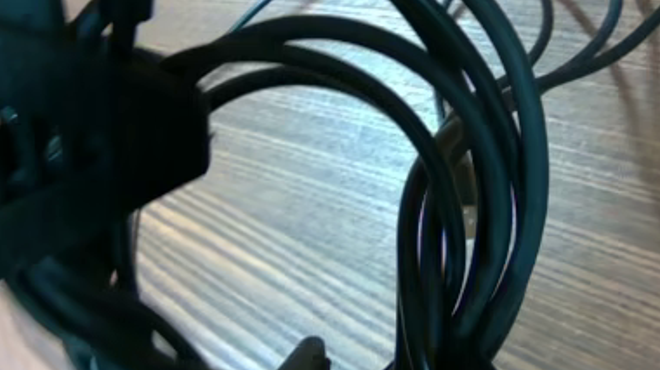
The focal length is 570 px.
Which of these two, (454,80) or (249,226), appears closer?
(454,80)

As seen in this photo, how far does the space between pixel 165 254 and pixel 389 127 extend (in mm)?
136

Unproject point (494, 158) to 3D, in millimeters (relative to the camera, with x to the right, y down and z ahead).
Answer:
(27, -4, 88)

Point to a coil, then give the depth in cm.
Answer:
[492,143], 8.8 cm

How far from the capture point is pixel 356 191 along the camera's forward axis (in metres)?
0.229

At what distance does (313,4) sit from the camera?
0.860 ft

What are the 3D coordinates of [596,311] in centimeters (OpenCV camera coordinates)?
(8.3, 3.9, 16.8)

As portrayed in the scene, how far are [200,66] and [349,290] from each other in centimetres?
15.0

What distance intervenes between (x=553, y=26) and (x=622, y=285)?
92mm

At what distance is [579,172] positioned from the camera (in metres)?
0.177

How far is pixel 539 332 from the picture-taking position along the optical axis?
0.580 ft

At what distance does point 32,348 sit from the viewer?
344mm

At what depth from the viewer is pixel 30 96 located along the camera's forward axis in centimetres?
7.5

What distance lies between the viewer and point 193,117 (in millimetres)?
87

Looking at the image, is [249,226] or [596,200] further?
[249,226]

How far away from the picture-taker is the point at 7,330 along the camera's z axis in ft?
1.189

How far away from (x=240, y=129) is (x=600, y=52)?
0.542 ft

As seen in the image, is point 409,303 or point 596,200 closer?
point 409,303
